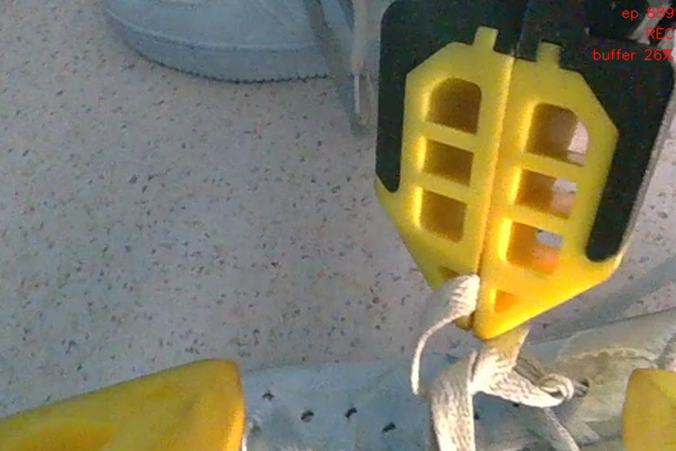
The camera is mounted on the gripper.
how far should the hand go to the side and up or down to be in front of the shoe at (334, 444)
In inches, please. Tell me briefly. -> You'd go 1.0 in to the left and 2.4 in down.
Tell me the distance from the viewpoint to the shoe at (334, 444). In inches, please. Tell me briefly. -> That's 6.2 in.
